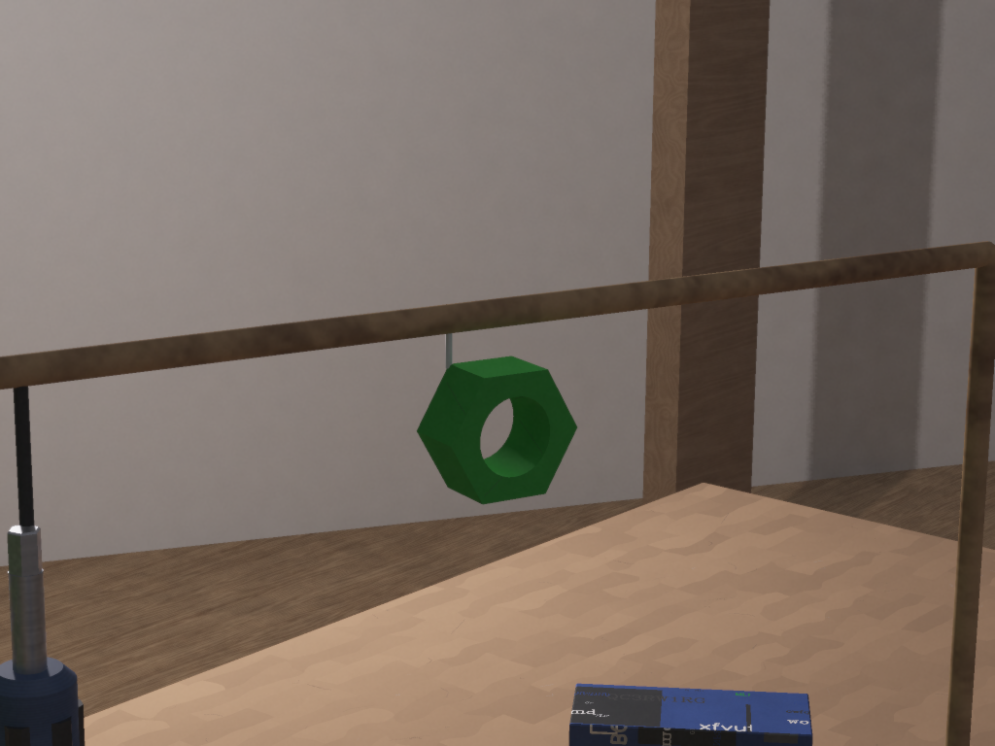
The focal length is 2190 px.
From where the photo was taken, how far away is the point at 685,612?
61.65 inches

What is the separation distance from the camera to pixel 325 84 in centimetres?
357.8

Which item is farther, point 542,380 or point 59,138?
point 59,138

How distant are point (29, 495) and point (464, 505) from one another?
335.6 centimetres

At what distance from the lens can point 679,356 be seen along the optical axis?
316.2cm

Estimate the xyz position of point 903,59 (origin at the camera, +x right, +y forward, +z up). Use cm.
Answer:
(73.2, 395.0, 56.5)

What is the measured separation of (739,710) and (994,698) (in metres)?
0.29

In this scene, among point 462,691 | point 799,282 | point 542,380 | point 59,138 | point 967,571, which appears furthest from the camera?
point 59,138

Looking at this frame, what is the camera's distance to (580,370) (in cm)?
386.2

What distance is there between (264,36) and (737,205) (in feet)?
2.77

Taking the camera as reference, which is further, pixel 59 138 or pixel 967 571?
pixel 59 138

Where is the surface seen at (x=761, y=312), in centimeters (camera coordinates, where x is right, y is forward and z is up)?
(47.8, 396.5, 11.0)

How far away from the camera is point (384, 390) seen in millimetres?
3738

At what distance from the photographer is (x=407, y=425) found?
376.8 cm

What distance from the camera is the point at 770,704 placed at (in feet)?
3.96

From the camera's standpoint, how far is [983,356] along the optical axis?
25.05 inches

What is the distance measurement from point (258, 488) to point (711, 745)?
2.58 meters
